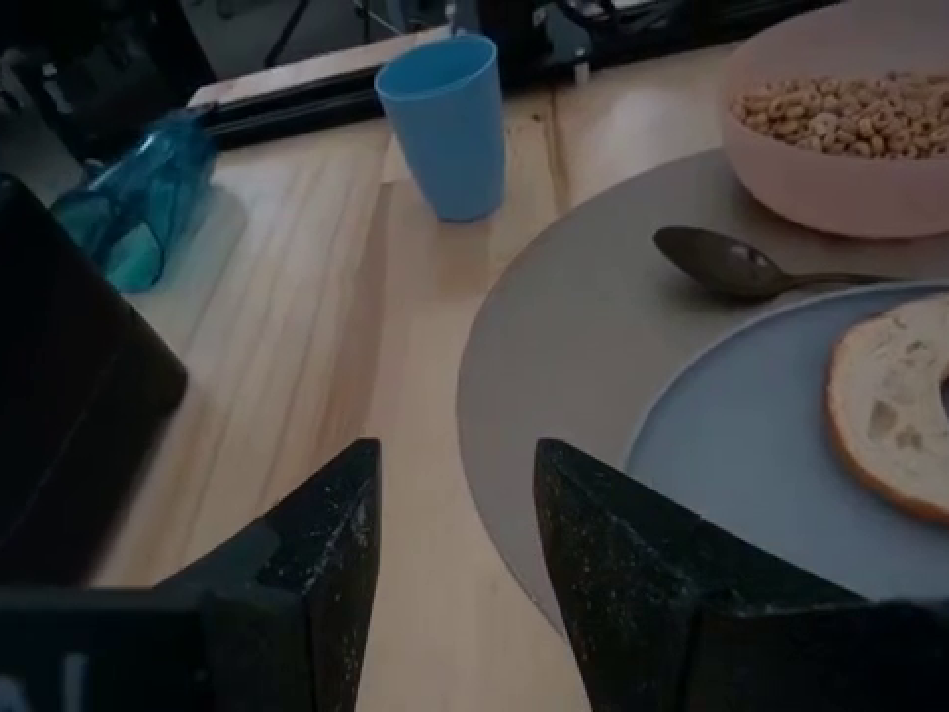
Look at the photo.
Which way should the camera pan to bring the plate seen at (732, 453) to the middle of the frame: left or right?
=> right
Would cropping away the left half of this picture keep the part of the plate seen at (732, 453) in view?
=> yes
